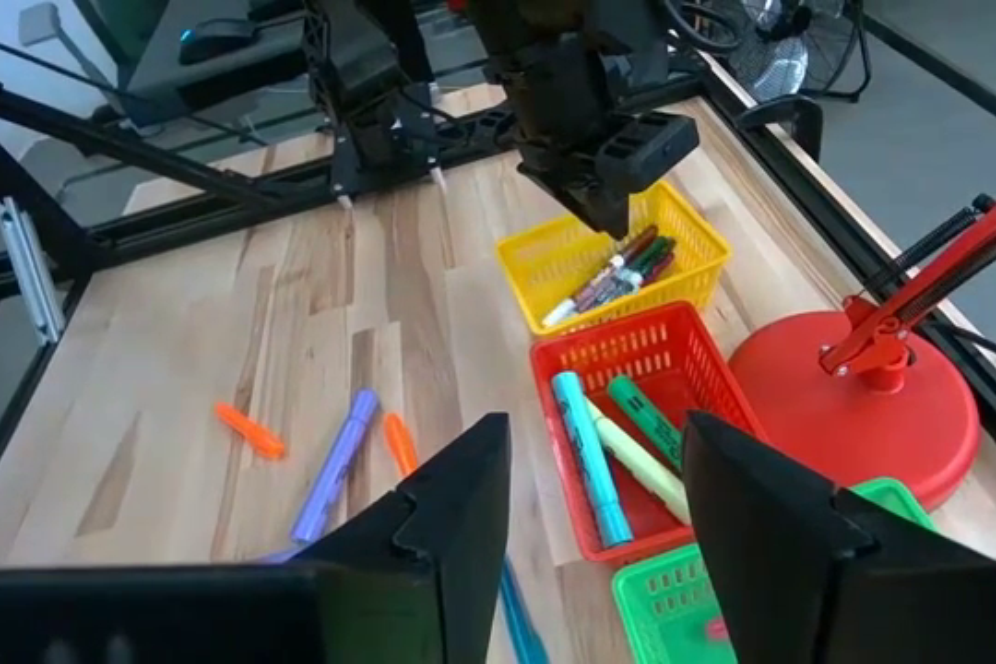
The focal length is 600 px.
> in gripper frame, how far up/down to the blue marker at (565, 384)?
0.117 metres down
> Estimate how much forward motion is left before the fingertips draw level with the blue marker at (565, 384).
0.262 metres
